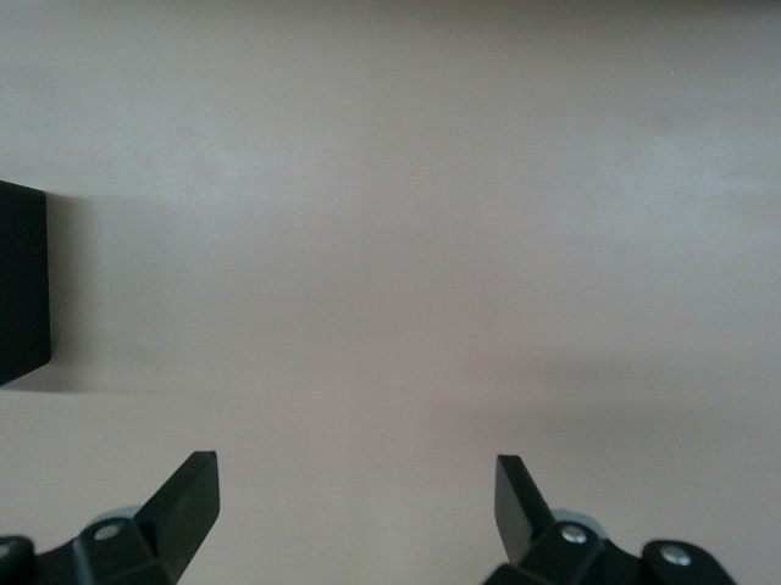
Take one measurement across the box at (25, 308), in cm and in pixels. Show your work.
Physical span ≈ 22.0 cm
Edges: (25, 187), (25, 374)
Span in the image = 374 − 187 = 187 px
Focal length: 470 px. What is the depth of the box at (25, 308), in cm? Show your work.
Distance = focal length × physical span / span in the image = 470 × 22.0 / 187 = 55.3 cm
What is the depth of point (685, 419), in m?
0.604
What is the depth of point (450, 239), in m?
0.579
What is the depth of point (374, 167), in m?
0.570
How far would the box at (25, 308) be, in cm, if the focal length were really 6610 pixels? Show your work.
Distance = focal length × physical span / span in the image = 6610 × 22.0 / 187 = 777.6 cm
